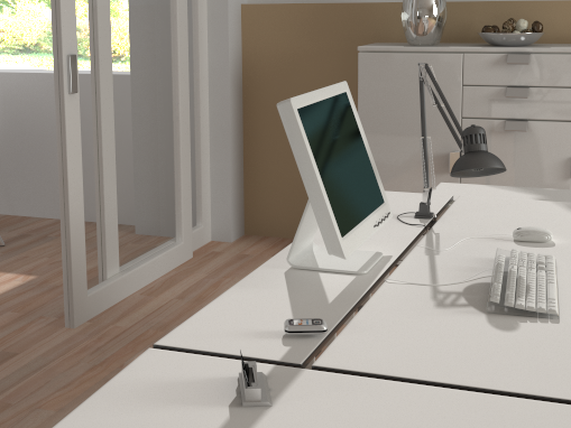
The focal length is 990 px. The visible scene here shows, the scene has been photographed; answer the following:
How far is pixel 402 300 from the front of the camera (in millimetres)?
2178

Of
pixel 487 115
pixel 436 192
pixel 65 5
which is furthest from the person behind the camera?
pixel 487 115

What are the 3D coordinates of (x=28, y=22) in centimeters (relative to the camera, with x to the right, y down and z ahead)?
(-328, -244, 1233)

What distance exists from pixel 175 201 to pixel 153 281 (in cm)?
46

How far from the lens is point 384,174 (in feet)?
16.1

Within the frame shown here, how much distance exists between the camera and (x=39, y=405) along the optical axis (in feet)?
10.9

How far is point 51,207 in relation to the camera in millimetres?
6047

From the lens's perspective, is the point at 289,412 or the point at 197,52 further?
the point at 197,52

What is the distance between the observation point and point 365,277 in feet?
7.73

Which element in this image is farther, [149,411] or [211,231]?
[211,231]

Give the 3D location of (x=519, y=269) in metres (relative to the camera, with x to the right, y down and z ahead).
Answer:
(0.54, 0.13, 2.33)

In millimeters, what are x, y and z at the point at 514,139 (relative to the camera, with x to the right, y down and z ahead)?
(1066, -351, 4672)

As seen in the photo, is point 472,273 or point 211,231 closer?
point 472,273

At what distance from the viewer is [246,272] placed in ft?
16.0

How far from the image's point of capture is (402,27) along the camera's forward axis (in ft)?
16.7

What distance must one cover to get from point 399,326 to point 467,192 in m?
1.50

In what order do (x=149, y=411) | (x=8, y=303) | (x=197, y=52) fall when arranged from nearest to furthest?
(x=149, y=411) < (x=8, y=303) < (x=197, y=52)

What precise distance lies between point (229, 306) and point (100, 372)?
1.62 metres

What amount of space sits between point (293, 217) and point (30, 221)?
1669 mm

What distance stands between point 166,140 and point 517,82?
1687 millimetres

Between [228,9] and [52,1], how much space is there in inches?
61.0

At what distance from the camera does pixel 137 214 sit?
4.58m

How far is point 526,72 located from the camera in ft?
15.1
